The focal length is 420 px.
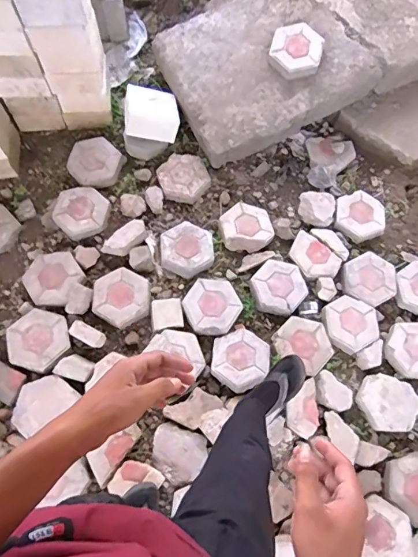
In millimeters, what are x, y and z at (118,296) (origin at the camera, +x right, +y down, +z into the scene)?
(-333, 67, 1562)

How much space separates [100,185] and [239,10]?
95.8 cm

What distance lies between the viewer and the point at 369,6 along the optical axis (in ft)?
5.921

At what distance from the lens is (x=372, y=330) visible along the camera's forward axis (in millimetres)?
1576

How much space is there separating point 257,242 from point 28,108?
1085mm

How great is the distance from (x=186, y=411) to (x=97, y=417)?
1047mm

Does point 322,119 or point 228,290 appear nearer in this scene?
point 228,290

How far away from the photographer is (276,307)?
5.206 ft

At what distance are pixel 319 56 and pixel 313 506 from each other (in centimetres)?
173.6

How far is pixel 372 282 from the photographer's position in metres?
1.601

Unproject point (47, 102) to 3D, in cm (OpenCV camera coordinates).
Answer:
(-65.6, -71.5, 172.3)

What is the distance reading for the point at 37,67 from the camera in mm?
1576

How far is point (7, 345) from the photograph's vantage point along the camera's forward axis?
1.458 m

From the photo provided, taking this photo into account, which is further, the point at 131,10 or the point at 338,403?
the point at 131,10

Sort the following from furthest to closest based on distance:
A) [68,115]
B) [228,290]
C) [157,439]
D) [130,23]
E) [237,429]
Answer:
[130,23]
[68,115]
[228,290]
[157,439]
[237,429]

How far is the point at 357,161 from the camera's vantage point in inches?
73.77

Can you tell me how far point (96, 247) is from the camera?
1656 mm

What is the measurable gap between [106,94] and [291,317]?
45.69 inches

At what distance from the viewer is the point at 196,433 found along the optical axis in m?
1.358

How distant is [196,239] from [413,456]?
3.527ft

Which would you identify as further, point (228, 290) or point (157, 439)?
point (228, 290)

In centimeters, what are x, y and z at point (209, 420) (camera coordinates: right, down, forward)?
(0.3, 45.2, 135.1)

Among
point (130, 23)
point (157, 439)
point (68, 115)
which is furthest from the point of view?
point (130, 23)
